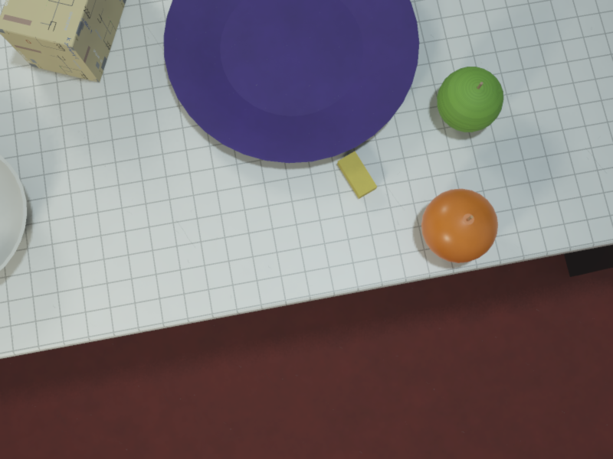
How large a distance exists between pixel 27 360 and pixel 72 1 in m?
1.021

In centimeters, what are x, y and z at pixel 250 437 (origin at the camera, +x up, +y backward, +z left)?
(-44.5, -132.8, 12.1)

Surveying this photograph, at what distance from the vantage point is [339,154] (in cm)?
58.3

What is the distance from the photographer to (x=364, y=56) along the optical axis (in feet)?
2.029

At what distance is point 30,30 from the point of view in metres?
0.540

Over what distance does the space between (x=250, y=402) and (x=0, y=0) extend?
37.59 inches

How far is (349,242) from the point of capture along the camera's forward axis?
590 millimetres

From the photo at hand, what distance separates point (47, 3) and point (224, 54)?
0.540 feet

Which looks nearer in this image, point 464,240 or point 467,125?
point 464,240

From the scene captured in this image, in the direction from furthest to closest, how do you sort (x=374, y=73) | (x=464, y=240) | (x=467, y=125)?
(x=374, y=73) → (x=467, y=125) → (x=464, y=240)

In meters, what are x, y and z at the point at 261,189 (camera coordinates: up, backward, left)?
(0.039, -0.598, 0.043)

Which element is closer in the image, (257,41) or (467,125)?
(467,125)

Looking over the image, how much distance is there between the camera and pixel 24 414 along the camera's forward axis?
1330mm

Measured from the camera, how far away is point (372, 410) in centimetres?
134.1

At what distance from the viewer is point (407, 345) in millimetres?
1367

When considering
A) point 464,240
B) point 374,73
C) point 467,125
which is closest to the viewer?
point 464,240

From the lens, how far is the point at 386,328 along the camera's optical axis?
137.3cm

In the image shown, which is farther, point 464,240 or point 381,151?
point 381,151

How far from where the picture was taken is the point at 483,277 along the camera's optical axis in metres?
1.396

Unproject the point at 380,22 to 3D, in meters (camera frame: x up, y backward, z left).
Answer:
(0.207, -0.618, -0.074)

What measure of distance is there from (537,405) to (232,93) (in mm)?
1070

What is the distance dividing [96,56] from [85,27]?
0.041 m

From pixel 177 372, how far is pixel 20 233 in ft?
2.825
